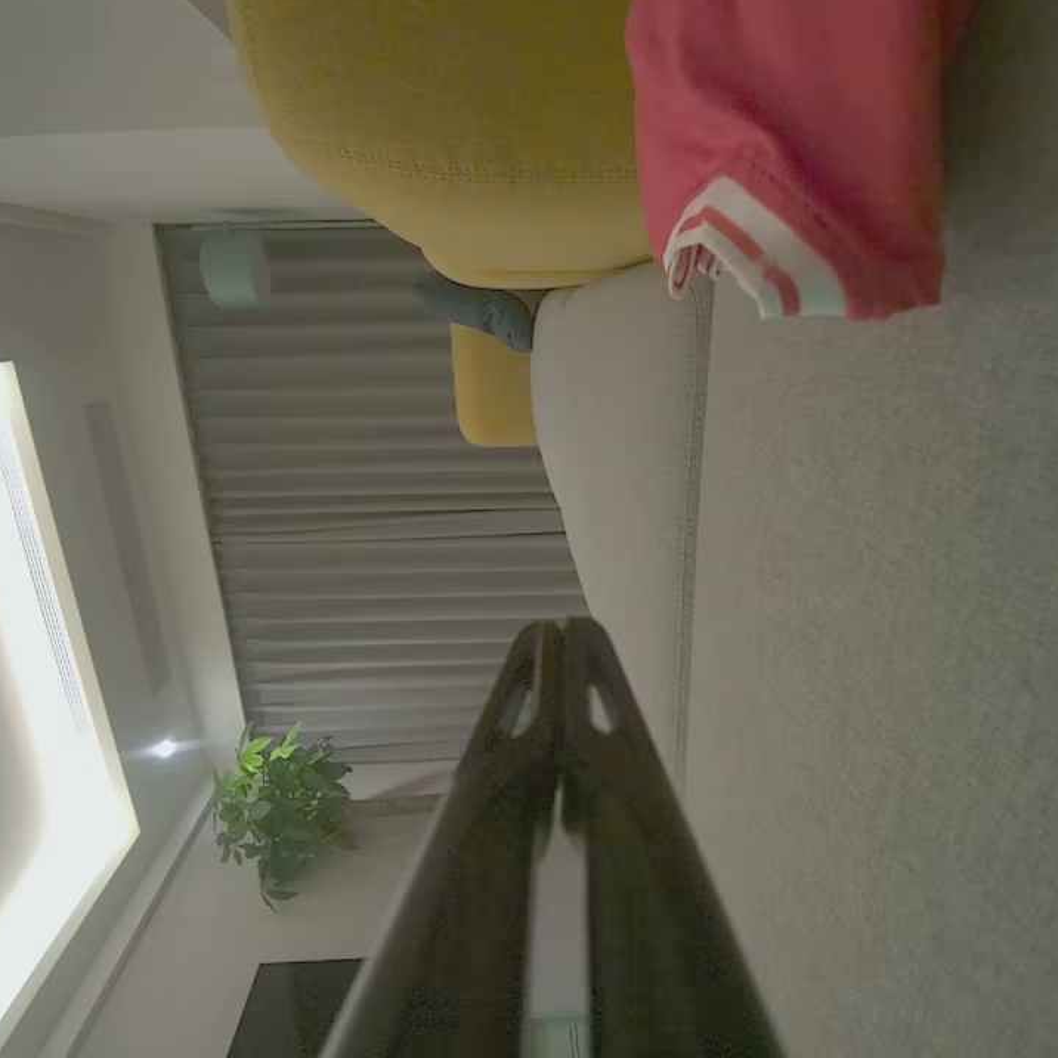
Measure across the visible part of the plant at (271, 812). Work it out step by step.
Actual size: about 70.4 cm
Opposite edges: (222, 851), (336, 762)
Size in the image = sqrt((336 - 222)^2 + (851 - 762)^2) = 145 px
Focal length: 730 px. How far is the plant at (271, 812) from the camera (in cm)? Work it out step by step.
Depth = focal length * actual size / size in the image = 730 * 70.4 / 145 = 354.4 cm
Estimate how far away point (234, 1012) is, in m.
2.86
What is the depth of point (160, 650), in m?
3.93
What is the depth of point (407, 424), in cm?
384.7
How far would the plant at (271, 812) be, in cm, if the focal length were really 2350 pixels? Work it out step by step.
Depth = focal length * actual size / size in the image = 2350 * 70.4 / 145 = 1141.0 cm
